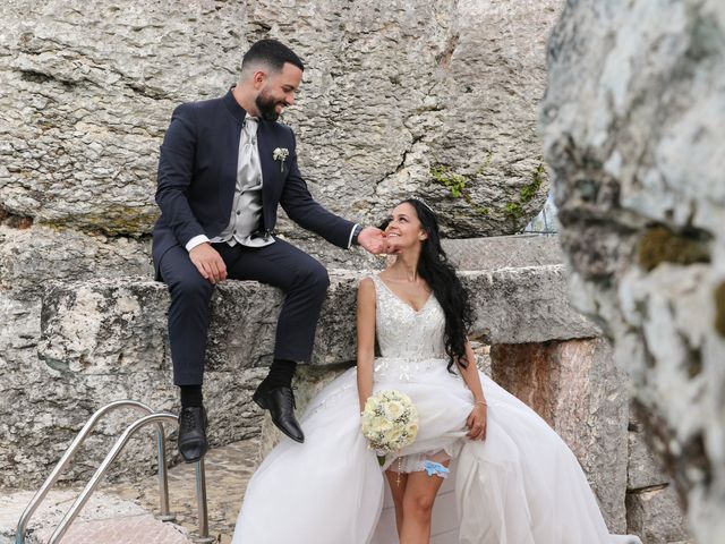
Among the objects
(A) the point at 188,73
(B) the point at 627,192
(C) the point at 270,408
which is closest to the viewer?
(B) the point at 627,192

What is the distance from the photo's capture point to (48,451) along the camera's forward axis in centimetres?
561

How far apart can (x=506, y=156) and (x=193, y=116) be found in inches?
123

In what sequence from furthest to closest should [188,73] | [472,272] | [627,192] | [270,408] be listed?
1. [188,73]
2. [472,272]
3. [270,408]
4. [627,192]

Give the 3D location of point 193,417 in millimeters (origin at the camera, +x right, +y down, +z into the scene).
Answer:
(-714, 614, 3736)

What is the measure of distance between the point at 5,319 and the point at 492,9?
13.1 feet

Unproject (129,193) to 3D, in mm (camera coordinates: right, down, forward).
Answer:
(-1466, -496, 5578)

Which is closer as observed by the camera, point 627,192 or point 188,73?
point 627,192

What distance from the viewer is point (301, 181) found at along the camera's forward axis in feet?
14.6

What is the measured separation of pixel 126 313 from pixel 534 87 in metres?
3.81

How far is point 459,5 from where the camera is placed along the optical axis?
640 cm

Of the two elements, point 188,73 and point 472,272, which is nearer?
point 472,272

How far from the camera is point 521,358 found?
17.3 ft

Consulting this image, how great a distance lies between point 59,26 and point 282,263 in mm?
2368

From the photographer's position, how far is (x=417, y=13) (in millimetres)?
6156

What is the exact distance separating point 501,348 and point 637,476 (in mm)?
1127

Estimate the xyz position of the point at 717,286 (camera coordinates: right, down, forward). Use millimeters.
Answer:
(383, 15, 954)

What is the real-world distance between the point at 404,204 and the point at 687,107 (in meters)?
3.47

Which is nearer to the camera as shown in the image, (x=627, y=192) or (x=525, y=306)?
(x=627, y=192)

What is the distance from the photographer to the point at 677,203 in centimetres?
105

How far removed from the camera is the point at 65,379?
18.6 feet

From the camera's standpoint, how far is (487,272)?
15.5 feet

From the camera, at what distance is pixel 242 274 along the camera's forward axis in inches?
162
